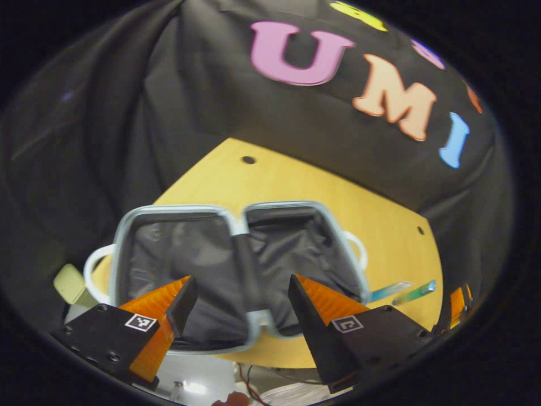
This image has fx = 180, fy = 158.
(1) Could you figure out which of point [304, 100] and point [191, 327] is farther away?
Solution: My answer is point [304, 100].
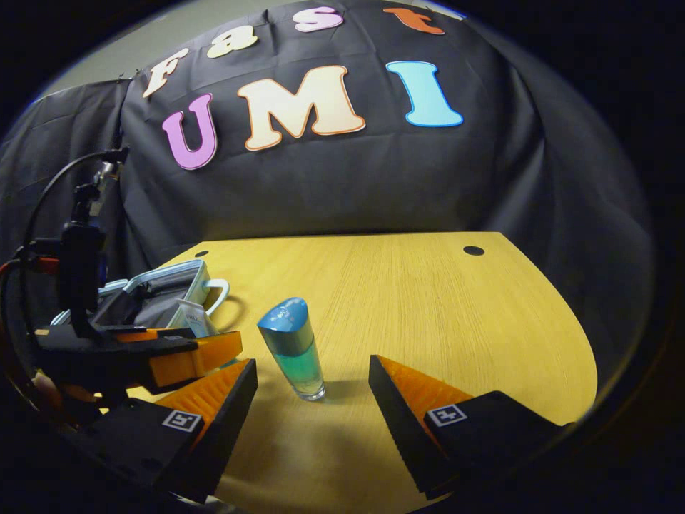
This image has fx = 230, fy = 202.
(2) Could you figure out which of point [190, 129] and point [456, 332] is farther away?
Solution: My answer is point [190, 129].
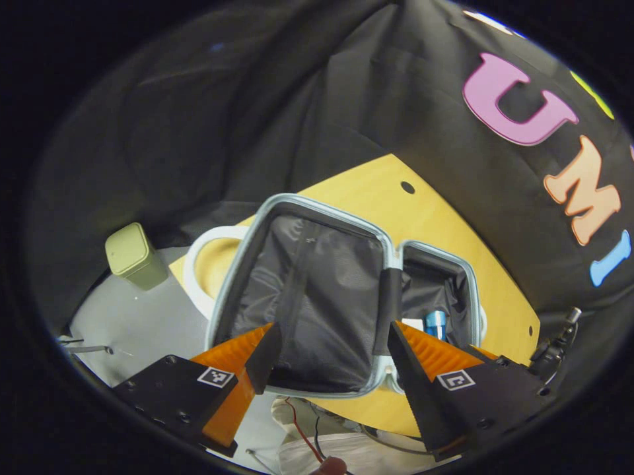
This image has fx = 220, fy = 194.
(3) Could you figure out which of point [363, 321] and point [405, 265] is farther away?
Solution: My answer is point [405, 265].
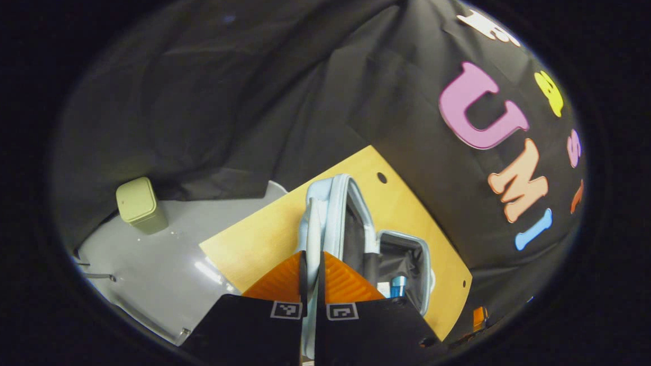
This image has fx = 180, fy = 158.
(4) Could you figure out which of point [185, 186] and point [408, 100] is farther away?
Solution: My answer is point [185, 186].
